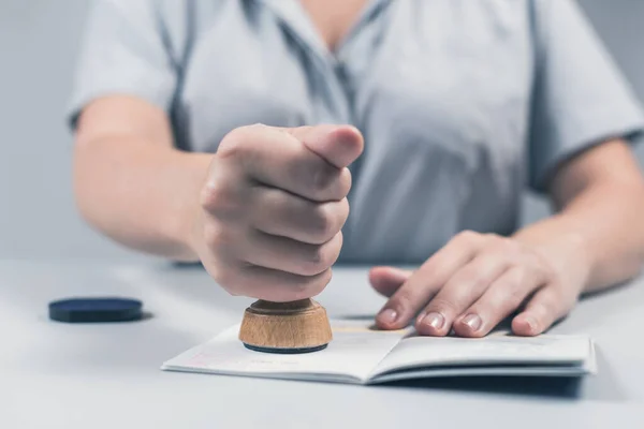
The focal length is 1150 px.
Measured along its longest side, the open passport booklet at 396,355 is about 175mm.
